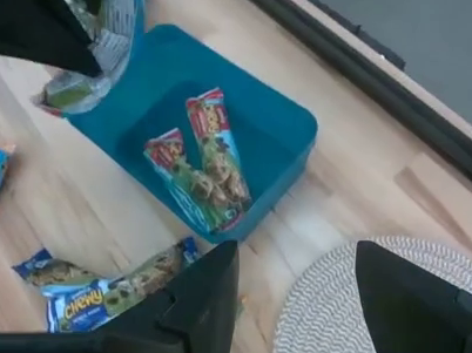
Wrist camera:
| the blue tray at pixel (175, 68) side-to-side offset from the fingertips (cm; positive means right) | -10 |
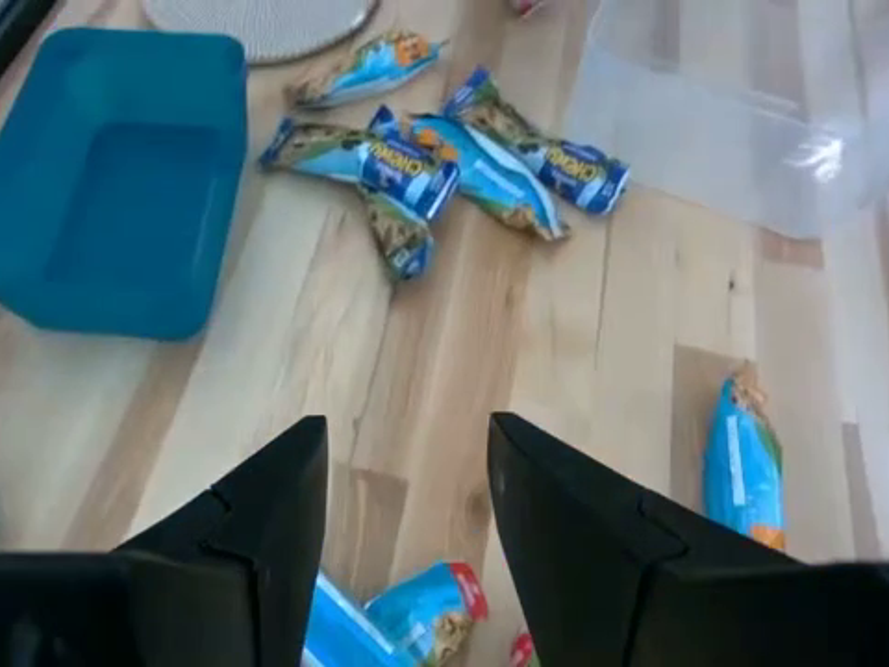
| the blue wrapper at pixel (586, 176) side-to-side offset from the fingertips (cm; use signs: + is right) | 13 |
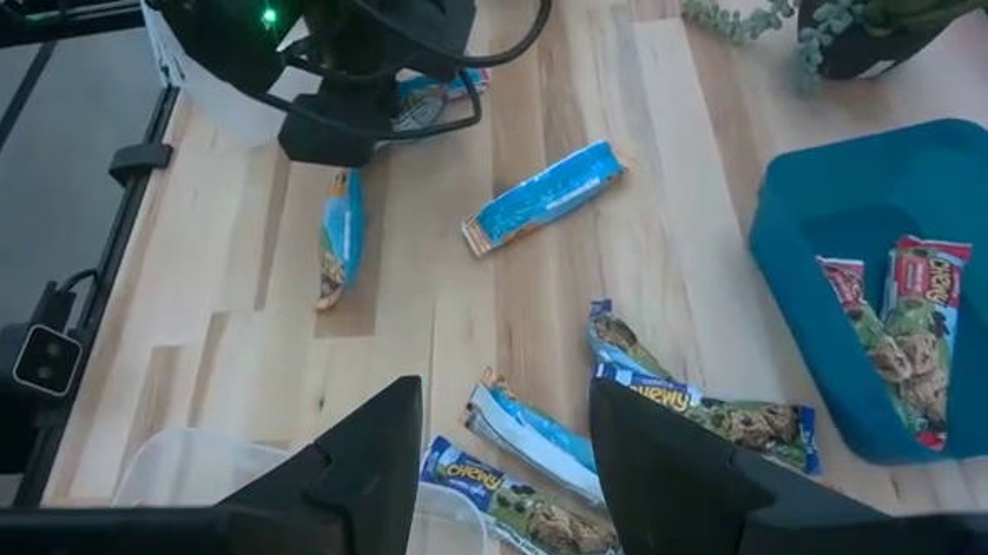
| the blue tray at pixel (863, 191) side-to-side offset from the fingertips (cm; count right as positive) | 26 |
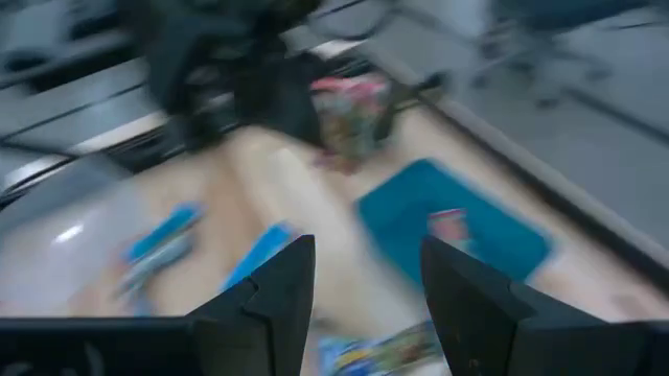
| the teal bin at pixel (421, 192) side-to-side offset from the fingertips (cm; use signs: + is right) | 10 |
